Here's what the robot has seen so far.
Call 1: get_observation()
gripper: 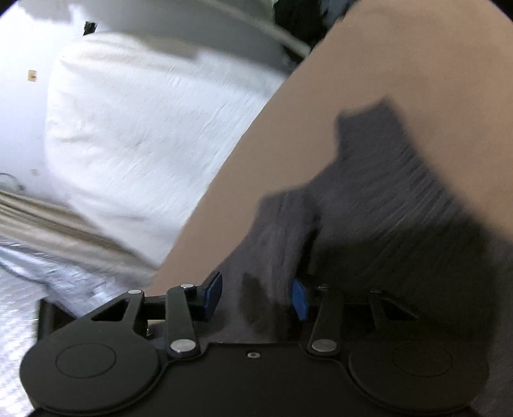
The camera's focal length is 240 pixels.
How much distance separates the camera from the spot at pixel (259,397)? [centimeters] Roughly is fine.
Around 4 cm.
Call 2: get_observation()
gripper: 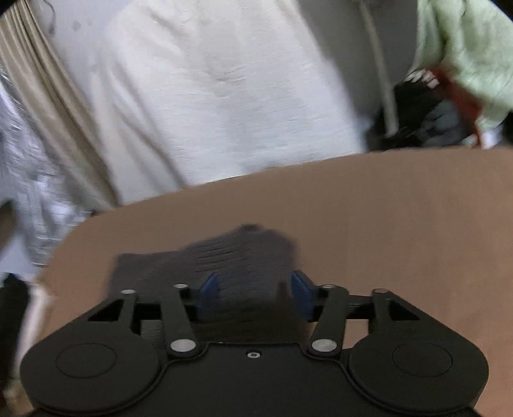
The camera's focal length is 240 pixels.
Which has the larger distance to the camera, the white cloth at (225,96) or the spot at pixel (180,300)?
The white cloth at (225,96).
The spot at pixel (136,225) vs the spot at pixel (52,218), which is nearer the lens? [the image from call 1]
The spot at pixel (136,225).
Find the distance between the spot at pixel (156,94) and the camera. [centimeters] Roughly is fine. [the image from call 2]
Around 60 cm.
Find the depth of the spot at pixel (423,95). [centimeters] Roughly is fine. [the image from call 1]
Around 12 cm.
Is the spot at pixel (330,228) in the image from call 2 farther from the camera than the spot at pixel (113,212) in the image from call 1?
No.
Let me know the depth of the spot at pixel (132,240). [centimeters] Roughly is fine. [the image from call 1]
Around 95 cm.
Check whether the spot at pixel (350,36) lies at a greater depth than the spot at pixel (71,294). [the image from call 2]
Yes.
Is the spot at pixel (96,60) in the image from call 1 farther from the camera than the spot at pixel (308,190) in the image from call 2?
Yes.
